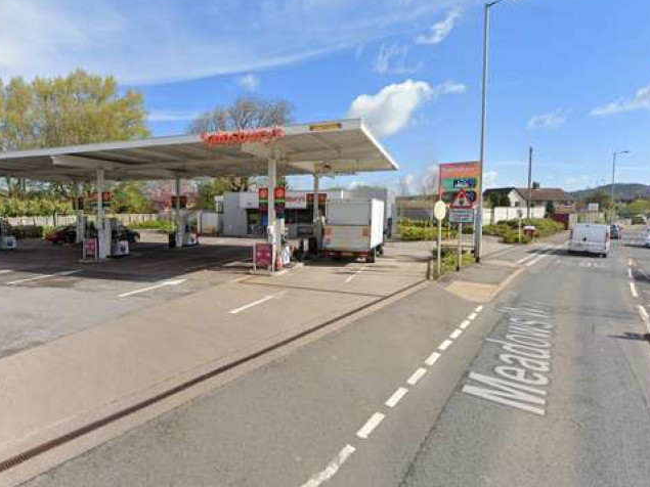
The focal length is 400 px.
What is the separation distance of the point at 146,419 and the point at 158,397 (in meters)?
0.55

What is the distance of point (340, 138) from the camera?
13635 millimetres

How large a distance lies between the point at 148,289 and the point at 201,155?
7.85 metres

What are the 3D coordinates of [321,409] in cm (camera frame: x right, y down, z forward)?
(-6, 195, 473)

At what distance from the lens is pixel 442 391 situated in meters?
5.46

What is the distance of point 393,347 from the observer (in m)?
7.10

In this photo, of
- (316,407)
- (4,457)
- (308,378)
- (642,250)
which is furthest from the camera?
(642,250)

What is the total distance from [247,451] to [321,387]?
168 cm

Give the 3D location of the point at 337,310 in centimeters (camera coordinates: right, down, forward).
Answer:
(24, 158, 951)

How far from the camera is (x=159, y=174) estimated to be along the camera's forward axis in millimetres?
22805

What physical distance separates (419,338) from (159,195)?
5424 centimetres

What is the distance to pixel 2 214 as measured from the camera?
3081cm

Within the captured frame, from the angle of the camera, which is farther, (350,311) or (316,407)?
(350,311)

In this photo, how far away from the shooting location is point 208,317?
855 cm

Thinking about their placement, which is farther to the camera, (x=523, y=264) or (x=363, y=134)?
(x=523, y=264)

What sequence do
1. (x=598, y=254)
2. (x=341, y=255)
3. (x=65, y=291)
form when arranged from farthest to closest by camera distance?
(x=598, y=254) > (x=341, y=255) > (x=65, y=291)

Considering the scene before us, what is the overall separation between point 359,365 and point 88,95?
1514 inches

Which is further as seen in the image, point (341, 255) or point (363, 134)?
point (341, 255)

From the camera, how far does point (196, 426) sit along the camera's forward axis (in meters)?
4.24

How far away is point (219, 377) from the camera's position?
558 cm

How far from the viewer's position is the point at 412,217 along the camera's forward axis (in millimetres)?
49863

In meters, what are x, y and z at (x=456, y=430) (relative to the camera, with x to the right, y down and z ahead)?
(1.38, 2.01, 4.47)

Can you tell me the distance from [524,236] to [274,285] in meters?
27.9
